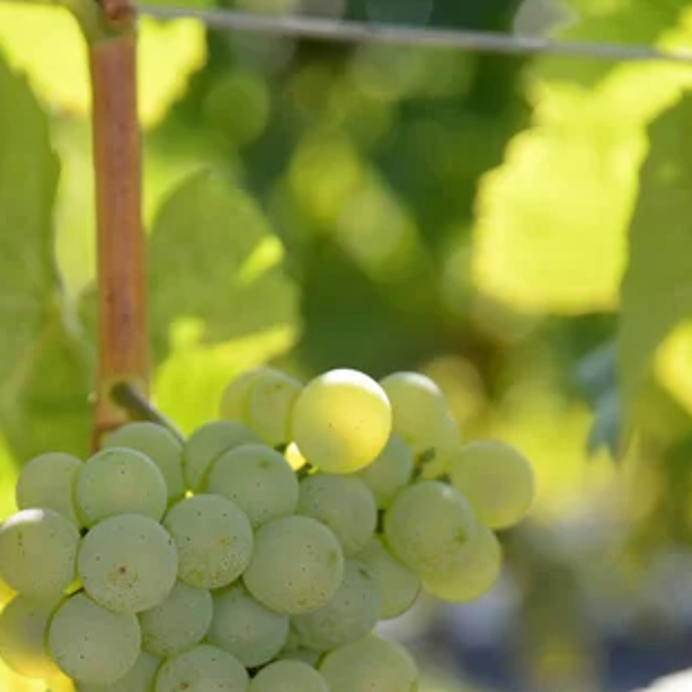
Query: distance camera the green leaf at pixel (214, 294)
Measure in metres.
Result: About 0.470 m
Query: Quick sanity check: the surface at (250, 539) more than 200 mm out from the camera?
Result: Yes
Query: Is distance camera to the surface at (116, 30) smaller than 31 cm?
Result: No
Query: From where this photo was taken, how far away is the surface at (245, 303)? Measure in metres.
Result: About 0.472 m
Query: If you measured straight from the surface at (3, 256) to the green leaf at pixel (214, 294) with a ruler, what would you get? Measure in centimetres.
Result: About 4.1 cm
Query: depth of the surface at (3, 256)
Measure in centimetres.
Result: About 47.6 cm
